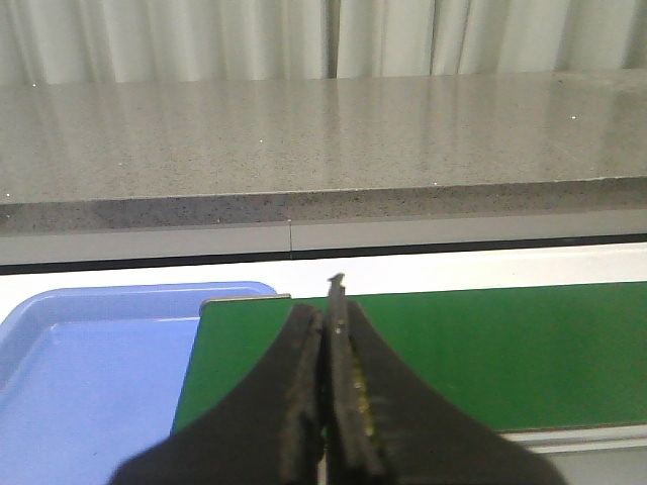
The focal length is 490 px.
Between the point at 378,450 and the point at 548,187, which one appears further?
the point at 548,187

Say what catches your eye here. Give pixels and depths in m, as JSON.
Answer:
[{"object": "blue tray", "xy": [91, 365], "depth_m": 0.463}]

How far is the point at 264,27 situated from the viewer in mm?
1079

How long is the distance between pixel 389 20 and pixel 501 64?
0.989 ft

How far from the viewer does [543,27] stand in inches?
44.36

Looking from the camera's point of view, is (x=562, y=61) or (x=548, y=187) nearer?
(x=548, y=187)

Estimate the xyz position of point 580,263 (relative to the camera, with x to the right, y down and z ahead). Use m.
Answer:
(0.309, 0.052, 0.602)

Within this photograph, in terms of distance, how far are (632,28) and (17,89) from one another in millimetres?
1369

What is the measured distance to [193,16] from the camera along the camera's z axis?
105.3 cm

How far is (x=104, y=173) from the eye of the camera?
63.9 cm

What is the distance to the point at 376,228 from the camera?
60.8 cm

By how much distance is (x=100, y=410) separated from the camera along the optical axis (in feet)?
1.364

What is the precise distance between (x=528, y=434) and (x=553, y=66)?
1051mm

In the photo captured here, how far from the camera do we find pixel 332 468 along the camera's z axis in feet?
0.278

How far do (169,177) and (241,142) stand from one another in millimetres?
153

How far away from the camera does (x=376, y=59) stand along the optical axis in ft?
3.761

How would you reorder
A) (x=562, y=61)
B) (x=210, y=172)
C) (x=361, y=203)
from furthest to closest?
(x=562, y=61) > (x=210, y=172) > (x=361, y=203)

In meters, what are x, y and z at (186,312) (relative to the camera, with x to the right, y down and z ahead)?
(-0.143, 0.096, 0.517)
